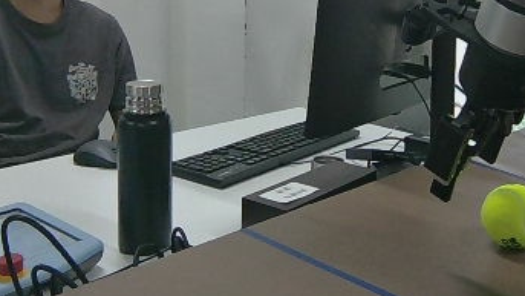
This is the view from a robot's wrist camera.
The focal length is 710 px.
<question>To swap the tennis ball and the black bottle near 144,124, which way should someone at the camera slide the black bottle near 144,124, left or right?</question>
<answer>Right</answer>
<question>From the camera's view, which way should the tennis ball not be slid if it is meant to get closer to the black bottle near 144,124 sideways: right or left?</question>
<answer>Right</answer>
